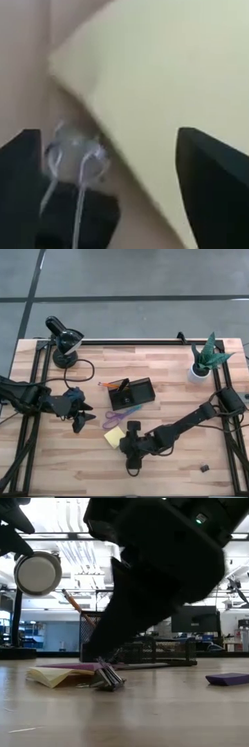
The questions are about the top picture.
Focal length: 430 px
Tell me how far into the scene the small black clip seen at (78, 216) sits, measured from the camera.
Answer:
About 13 centimetres.
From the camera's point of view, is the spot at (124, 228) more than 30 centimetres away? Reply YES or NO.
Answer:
NO.
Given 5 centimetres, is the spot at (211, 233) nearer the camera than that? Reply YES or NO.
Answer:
NO.
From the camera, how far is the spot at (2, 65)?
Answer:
About 14 centimetres.
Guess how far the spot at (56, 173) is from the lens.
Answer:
About 13 centimetres.
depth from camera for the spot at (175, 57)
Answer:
About 15 centimetres.
